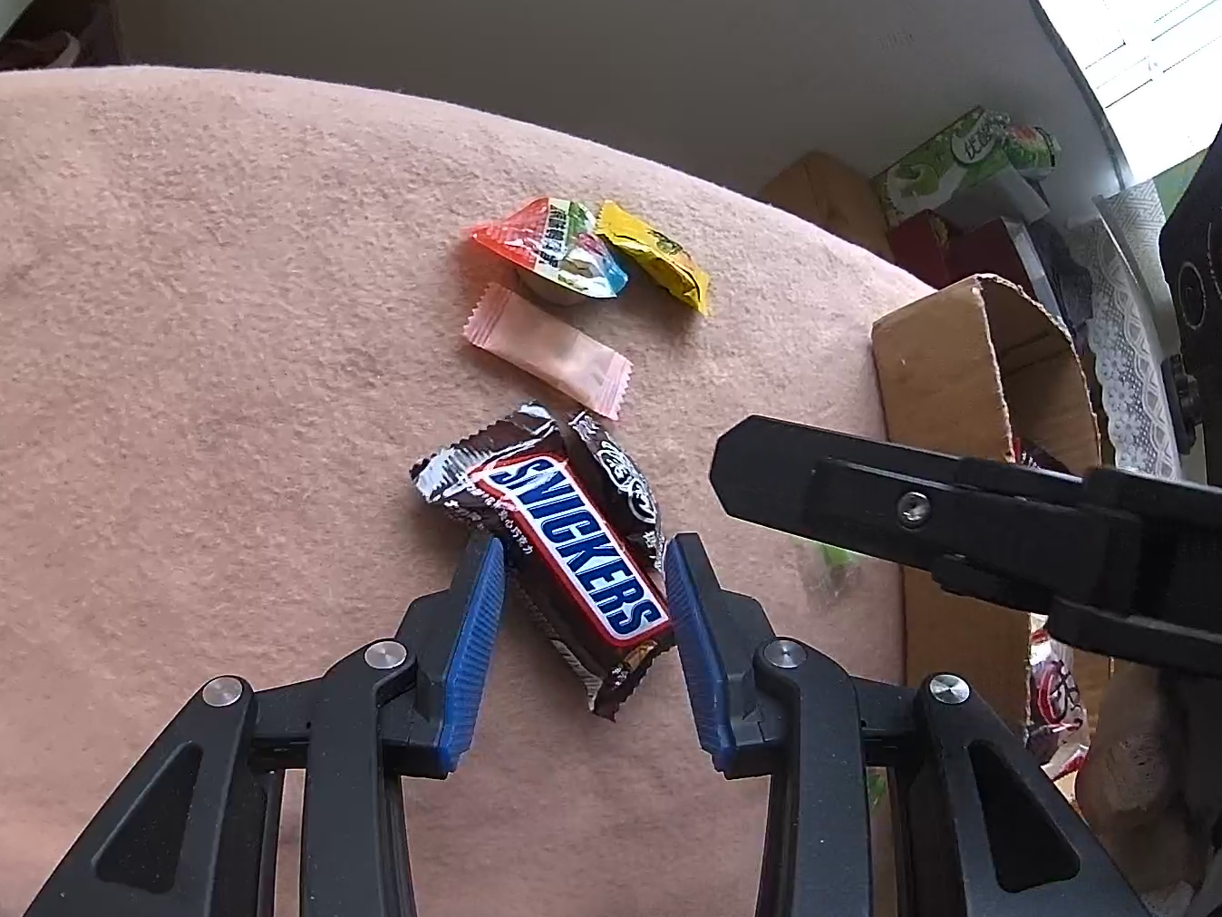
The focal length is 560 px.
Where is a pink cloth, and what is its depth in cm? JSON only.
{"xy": [169, 311], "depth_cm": 11.5}
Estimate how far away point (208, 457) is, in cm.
11.3
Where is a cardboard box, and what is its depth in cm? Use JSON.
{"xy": [975, 369], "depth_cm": 17.5}
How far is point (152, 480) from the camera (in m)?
0.10
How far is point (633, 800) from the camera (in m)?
0.13
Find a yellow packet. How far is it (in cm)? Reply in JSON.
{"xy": [653, 250], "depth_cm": 17.1}
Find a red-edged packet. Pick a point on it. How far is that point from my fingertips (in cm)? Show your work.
Where the fingertips would meet: pixel (583, 551), depth ≈ 13.1 cm
Red-edged packet: pixel (573, 508), depth ≈ 13.2 cm
Forward = object depth - fingertip depth = 13.2 - 13.1 = 0.1 cm
Right of the fingertips ≈ -0.2 cm
Down from the fingertips ≈ -1.0 cm
Total distance = √(forward² + right² + down²) = √(0.1² + (-0.2)² + (-1.0)²) = 1.0 cm
